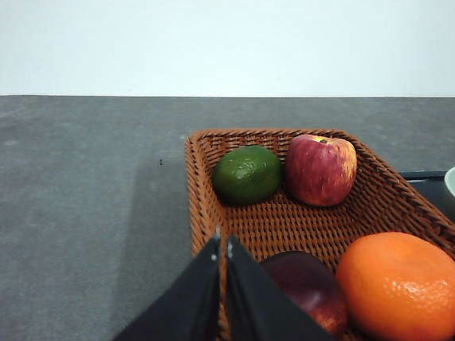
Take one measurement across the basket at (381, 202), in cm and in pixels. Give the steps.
True size ≈ 20.9 cm
Opposite edges: (187, 181), (444, 216)
Size in pixels = sqrt((444 - 187)^2 + (216 - 181)^2) = 259 px
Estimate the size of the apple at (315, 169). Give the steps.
True size ≈ 6.7 cm
Opposite edges: (285, 166), (355, 175)
Size in pixels = sqrt((355 - 285)^2 + (175 - 166)^2) = 71 px
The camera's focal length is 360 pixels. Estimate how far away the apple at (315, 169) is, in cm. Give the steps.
Distance from the camera = focal length * true size / size in pixels = 360 * 6.7 / 71 = 34.0 cm
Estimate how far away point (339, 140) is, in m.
0.36
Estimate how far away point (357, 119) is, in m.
0.66
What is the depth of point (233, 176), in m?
0.35
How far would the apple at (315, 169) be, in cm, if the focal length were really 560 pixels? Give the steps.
Distance from the camera = focal length * true size / size in pixels = 560 * 6.7 / 71 = 52.8 cm
